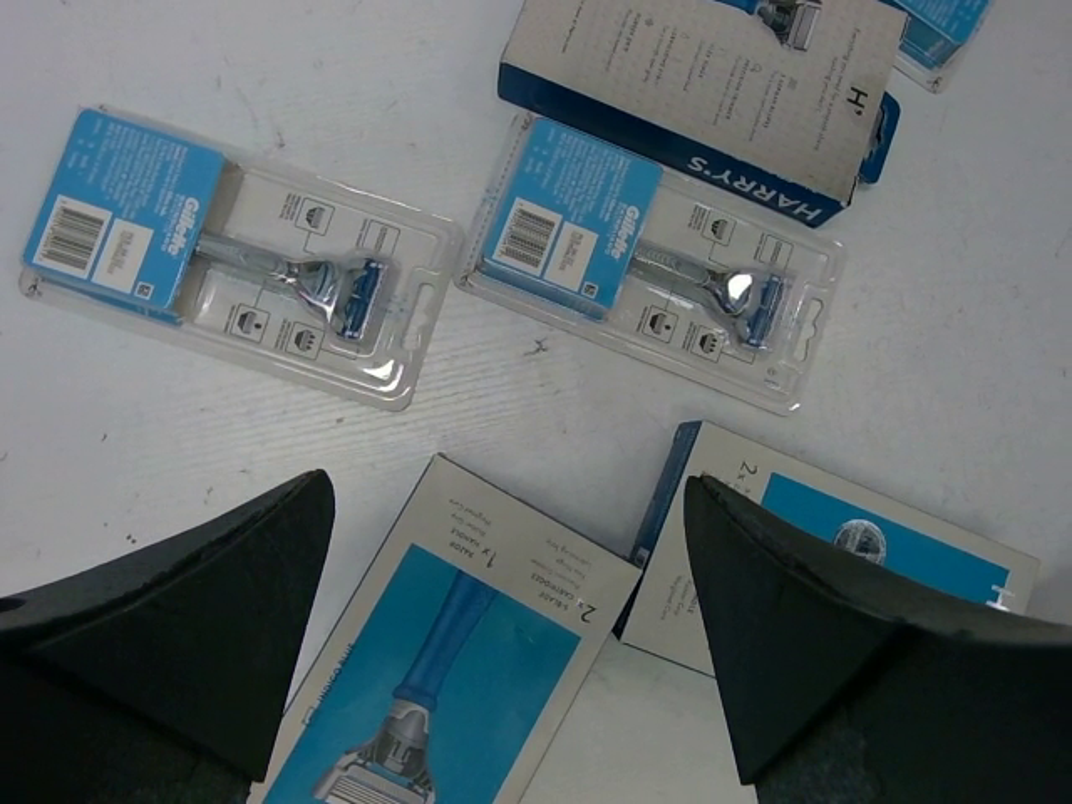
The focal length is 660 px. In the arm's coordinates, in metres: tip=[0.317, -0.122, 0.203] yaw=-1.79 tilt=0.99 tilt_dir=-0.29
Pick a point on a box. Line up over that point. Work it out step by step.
Box: at (444, 679)
Spot straight below the gripper: (486, 480)
Offset right in the image ≈ -0.017 m
Offset up in the image ≈ -0.089 m
Image right, in the arm's axes = (cos(yaw), sin(yaw)) = (cos(-1.79), sin(-1.79)) = (-0.217, -0.976)
Image up, in the arm's axes = (-sin(yaw), cos(yaw)) = (0.976, -0.217)
Move = offset right × image right + offset up × image up = -0.017 × (-0.217, -0.976) + (-0.089) × (0.976, -0.217) = (-0.083, 0.036) m
New position = tip + move = (0.317, -0.122) + (-0.083, 0.036) = (0.234, -0.086) m
Distance to move = √((-0.083)² + 0.036²) = 0.090 m
Lined up to begin with (within 0.02 m)? 0.090 ≥ 0.02, so no
